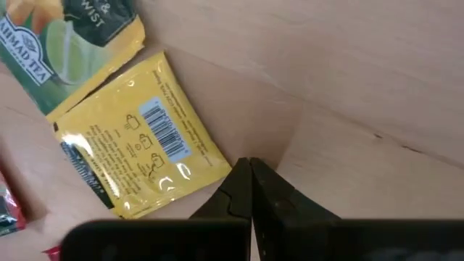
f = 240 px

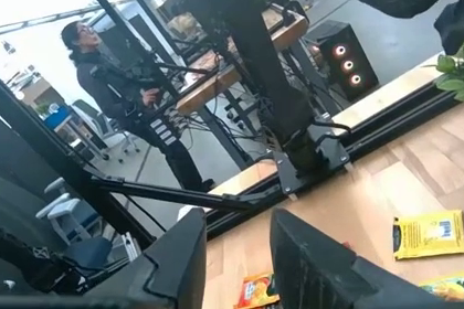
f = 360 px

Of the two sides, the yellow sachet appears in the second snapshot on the right.
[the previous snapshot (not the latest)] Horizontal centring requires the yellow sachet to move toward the right.
